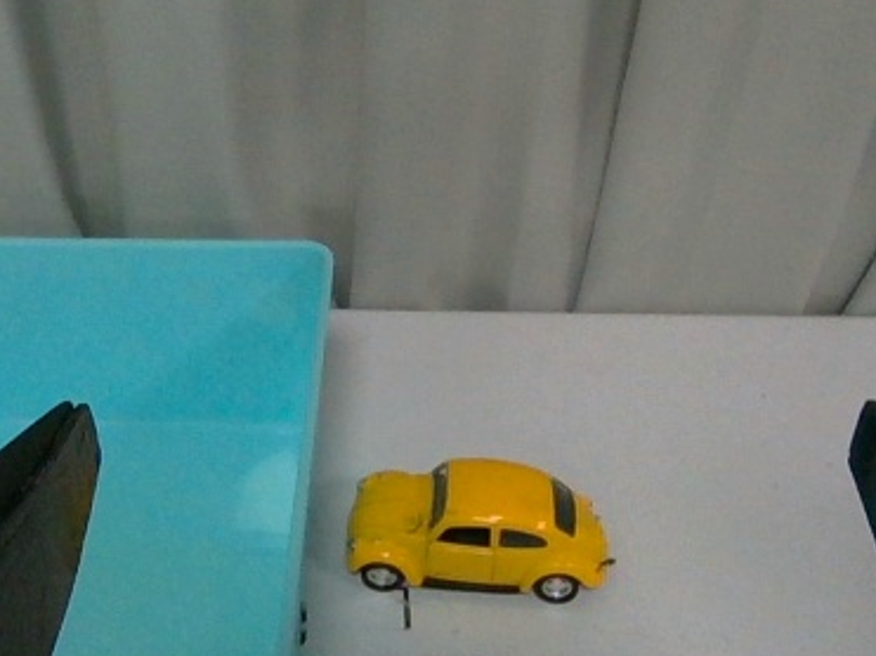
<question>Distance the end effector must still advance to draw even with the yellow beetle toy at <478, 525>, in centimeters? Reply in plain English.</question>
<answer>About 17.7 cm, forward only.</answer>
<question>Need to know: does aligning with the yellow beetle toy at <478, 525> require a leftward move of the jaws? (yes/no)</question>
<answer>No.</answer>
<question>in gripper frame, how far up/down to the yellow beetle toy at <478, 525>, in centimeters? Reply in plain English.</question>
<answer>Move 21.8 cm down.</answer>
